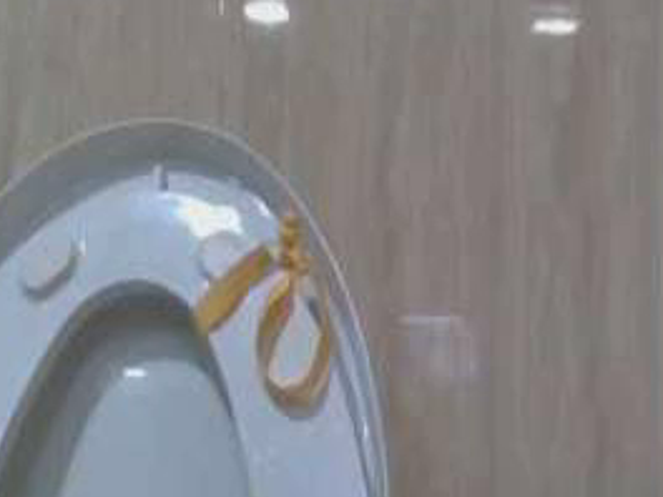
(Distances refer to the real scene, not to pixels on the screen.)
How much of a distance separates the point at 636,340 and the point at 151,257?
1.628 feet

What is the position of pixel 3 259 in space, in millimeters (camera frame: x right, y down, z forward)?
(-246, 8, 646)

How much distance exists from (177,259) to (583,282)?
0.44m

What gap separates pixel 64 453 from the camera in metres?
0.62

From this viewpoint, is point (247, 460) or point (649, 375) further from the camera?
point (649, 375)

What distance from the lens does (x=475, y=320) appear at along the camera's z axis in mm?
842

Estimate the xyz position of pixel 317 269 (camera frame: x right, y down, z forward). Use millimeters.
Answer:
(-8, 12, 595)

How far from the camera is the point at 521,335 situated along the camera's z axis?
83.4 cm

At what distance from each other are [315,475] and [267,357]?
7.3cm

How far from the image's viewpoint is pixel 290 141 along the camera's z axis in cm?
89.6

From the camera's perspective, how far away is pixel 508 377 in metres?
0.83

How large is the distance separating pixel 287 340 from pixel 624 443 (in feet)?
1.36

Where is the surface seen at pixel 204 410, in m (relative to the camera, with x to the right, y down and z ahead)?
(-0.094, 0.093, 0.621)

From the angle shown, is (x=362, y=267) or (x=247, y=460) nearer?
(x=247, y=460)

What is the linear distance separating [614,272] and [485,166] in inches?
6.29

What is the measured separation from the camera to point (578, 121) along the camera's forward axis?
0.86 metres

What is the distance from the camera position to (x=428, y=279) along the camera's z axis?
0.86 metres

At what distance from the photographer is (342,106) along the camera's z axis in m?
0.90

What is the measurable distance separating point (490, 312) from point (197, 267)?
35.4 centimetres

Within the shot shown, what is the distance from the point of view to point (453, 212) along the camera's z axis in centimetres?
86.5
